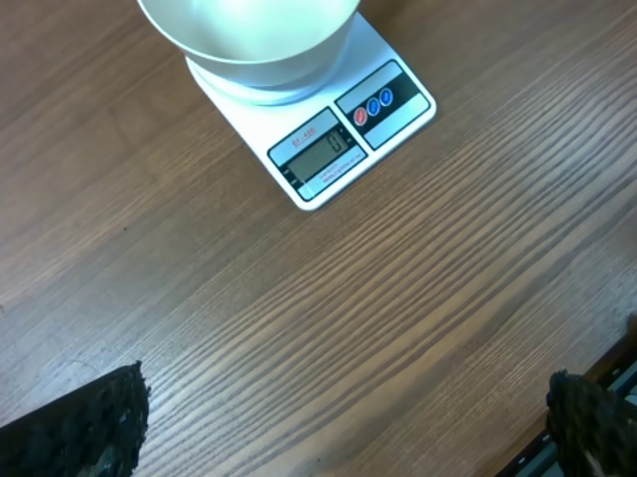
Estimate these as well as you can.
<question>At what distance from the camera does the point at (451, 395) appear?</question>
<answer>Roughly 344 mm.</answer>
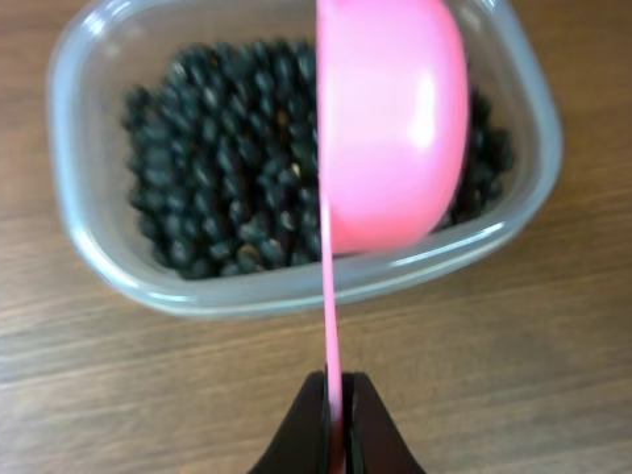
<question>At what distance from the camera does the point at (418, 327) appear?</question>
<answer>Roughly 194 mm.</answer>
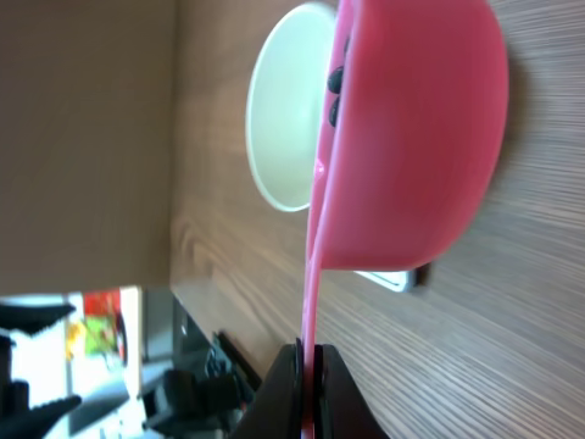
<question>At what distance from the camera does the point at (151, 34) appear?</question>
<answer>Roughly 961 mm.</answer>
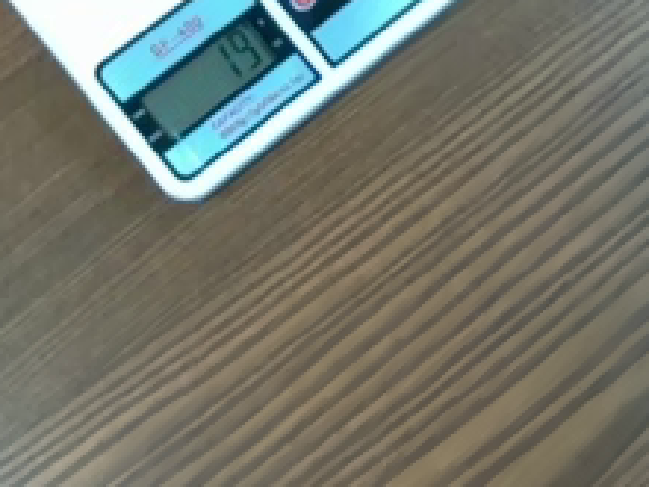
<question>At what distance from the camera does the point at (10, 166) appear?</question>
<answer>Roughly 370 mm.</answer>
